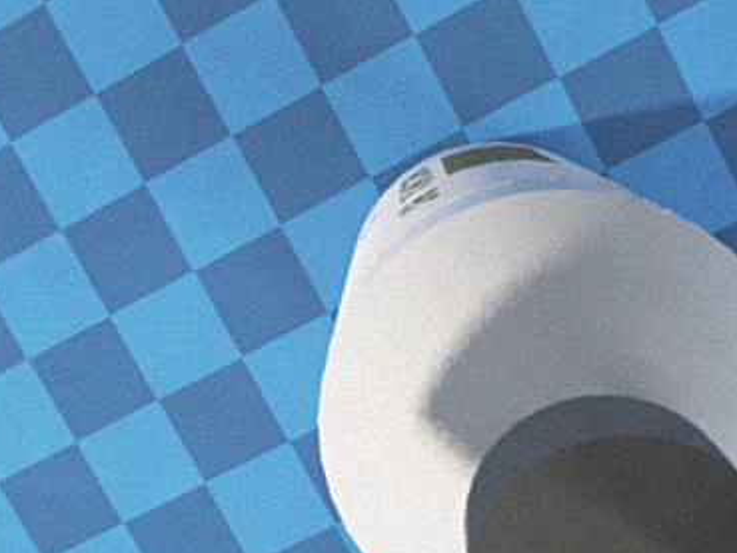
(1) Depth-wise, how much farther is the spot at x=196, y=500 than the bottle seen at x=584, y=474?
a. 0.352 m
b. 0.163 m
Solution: b.
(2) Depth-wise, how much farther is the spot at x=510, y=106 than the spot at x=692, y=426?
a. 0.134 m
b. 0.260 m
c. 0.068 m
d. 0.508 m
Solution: a.
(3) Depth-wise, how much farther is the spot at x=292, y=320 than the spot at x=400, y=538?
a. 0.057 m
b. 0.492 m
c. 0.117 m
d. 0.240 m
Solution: c.
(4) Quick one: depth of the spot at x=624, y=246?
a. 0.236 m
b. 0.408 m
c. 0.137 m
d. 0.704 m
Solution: c.
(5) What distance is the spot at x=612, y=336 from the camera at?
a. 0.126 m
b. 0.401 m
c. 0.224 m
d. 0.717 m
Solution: a.
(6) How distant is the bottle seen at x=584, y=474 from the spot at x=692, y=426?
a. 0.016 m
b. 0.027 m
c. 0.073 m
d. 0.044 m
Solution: a.
